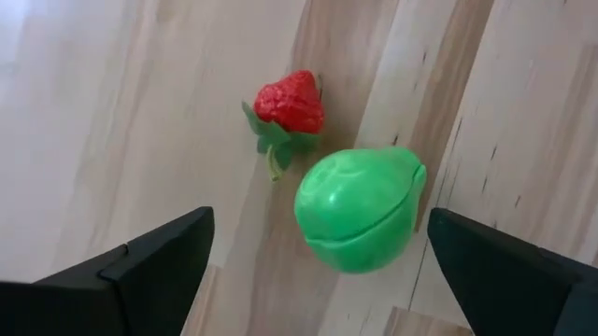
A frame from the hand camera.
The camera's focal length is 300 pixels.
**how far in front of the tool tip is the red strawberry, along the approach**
31 millimetres

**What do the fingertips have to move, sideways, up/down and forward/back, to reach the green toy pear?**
12 millimetres right, 13 millimetres up, 4 millimetres forward

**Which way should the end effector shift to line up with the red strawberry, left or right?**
Left

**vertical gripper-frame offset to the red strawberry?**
38 millimetres up

